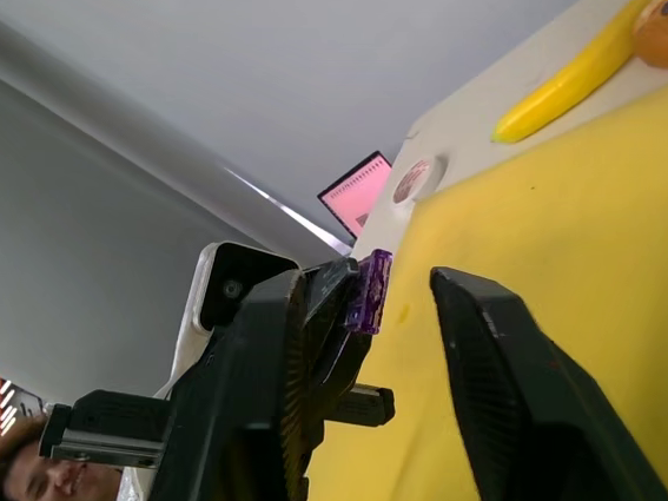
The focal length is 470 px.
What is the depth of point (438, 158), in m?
0.699
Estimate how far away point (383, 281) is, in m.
0.114
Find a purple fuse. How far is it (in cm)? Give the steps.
Position in the image: (368, 291)
Edge pixels: (360, 334), (376, 249)
Size in the image = √((376 - 360)² + (334 - 249)²) = 86 px
Physical size ≈ 2.1 cm
Distance = focal length × physical size / size in the image = 470 × 2.1 / 86 = 11.5 cm
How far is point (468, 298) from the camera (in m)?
0.081
